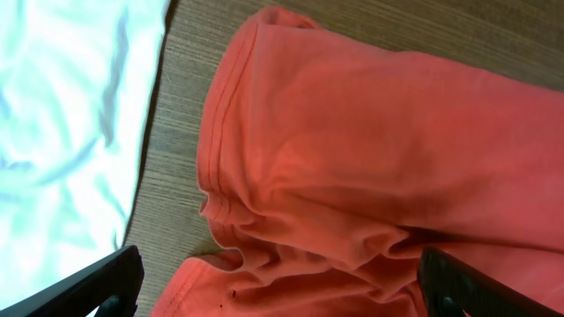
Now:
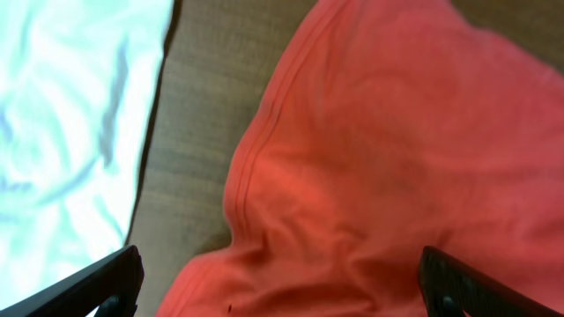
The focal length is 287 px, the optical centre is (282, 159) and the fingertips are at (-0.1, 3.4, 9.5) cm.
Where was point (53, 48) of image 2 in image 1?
[50, 22]
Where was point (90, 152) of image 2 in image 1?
[91, 131]
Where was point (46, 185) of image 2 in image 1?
[46, 164]
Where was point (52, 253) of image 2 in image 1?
[54, 233]
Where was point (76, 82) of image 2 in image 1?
[75, 58]
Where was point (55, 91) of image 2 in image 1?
[54, 67]
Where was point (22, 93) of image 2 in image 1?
[19, 70]
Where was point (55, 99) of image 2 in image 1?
[54, 76]
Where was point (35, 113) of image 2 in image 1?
[34, 90]
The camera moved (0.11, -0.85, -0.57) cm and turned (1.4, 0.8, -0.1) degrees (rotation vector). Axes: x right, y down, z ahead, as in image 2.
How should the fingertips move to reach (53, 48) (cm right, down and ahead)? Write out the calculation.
Same point in image 1: (50, 22)
Lens distortion: small, but the shift is too small to rely on once the turn is undone
Depth by eye ≈ 16.1 cm
Right of the camera ≈ -13.0 cm
Down from the camera ≈ -6.3 cm
From the fingertips = (right, down, depth) − fingertips = (-13.0, -6.3, 16.1) − (-0.1, 3.4, 9.5) = (-12.9, -9.7, 6.6) cm
Between the fingers? no
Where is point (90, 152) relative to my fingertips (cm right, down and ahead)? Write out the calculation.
Same point in image 1: (91, 131)
Lens distortion: small
With the camera's turn undone = (91, 131) rotated by (-1.4, -0.8, 0.1) degrees = (86, 137)
Disparity in y = 137 − 152 = -15 px
Pixels from centre = 137 − 159 = -22 px
Depth = (focal length × move down − pixels from centre × move ahead) ÷ disparity = (287 × (-0.85) − (-22) × (-0.57)) ÷ (-15) = (-243.95 − 12.54) ÷ (-15) = -256.49 ÷ (-15) = 17.1 cm
Right of the camera ≈ -11.6 cm
Down from the camera ≈ -0.4 cm
From the fingertips = (right, down, depth) − fingertips = (-11.6, -0.4, 17.1) − (-0.1, 3.4, 9.5) = (-11.5, -3.8, 7.6) cm
Between the fingers? no
